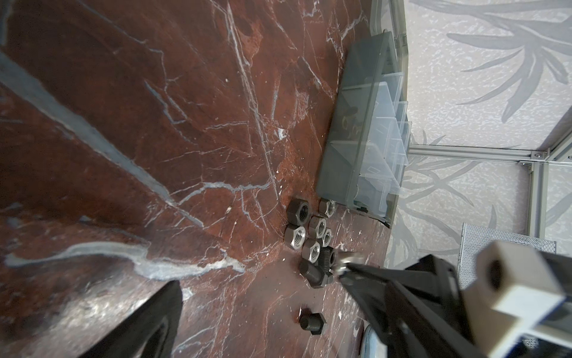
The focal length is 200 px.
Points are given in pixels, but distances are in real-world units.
**Give me the direct distance from the point at column 339, row 64 to the point at column 389, row 277.**
9.0 inches

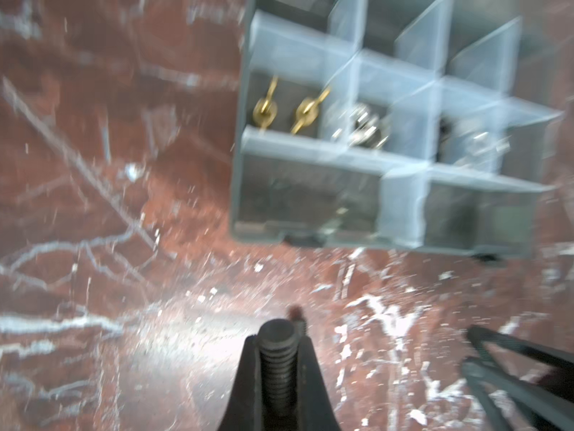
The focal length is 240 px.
**Give me the direct distance from the point at column 424, row 267 to the point at column 218, row 313.**
8.8 inches

